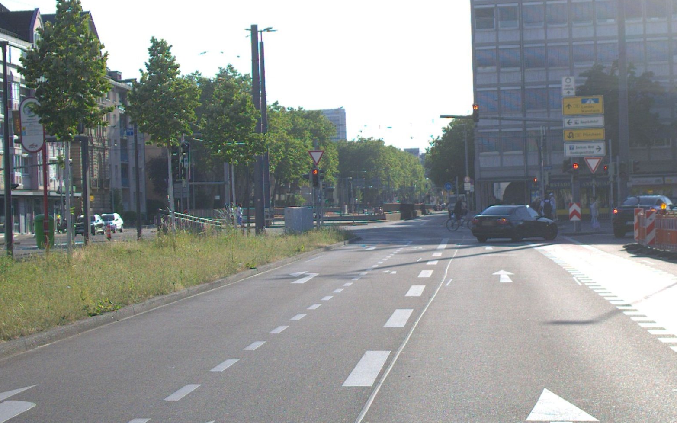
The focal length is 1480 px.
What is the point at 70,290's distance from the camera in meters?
22.0

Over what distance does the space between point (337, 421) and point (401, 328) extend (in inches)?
307

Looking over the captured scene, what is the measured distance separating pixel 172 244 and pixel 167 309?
53.8 ft

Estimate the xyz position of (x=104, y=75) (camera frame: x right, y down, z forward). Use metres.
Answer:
(-4.49, -2.61, 28.52)

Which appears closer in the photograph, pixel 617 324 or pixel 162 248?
pixel 617 324

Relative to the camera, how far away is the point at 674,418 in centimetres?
1062

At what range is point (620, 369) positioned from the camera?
45.3 feet

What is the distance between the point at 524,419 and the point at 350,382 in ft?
8.49

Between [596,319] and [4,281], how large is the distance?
369 inches

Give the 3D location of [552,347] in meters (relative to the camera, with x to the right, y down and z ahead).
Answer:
(2.29, 1.45, 15.85)

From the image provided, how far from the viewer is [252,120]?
48132mm

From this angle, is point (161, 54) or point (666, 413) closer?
point (666, 413)

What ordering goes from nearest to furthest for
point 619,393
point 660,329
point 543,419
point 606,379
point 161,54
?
point 543,419 < point 619,393 < point 606,379 < point 660,329 < point 161,54

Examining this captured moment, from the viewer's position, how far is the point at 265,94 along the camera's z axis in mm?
48856

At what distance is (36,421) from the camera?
35.1 feet

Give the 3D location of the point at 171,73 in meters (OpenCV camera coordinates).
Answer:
(-4.30, -3.53, 38.19)

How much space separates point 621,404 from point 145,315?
10085 millimetres

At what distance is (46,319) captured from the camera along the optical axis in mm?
17189

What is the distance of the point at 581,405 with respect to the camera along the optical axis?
1128 centimetres

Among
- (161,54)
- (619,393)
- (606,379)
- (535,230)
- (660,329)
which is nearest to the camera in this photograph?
(619,393)

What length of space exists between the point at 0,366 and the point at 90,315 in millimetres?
4355

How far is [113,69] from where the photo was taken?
28475 mm

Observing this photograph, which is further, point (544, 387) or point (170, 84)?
point (170, 84)
